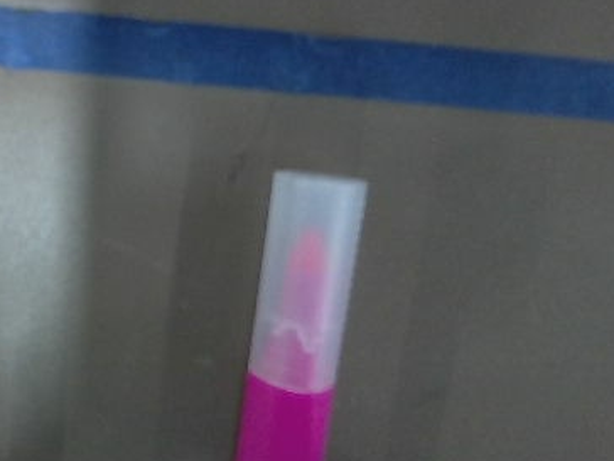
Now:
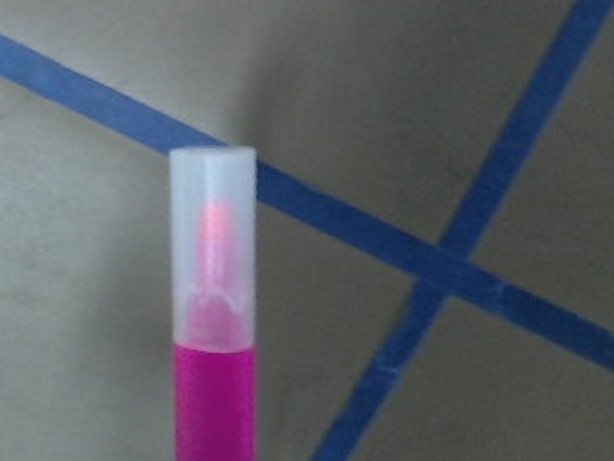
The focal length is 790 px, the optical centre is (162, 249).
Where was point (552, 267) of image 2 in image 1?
out of view
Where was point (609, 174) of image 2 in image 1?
out of view
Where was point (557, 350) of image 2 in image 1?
out of view
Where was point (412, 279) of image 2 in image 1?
out of view
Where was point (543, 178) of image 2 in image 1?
out of view
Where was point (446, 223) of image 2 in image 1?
out of view
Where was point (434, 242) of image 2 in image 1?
out of view
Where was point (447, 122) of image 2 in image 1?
out of view
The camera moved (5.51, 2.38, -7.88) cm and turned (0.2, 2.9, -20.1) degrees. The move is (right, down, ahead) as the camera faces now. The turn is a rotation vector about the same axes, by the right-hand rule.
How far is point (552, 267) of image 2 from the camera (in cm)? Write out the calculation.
Match in image 1: out of view, so can't triangulate
Estimated depth ≈ 22.7 cm
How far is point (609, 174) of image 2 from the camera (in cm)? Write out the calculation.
Match in image 1: out of view, so can't triangulate
Estimated depth ≈ 22.0 cm
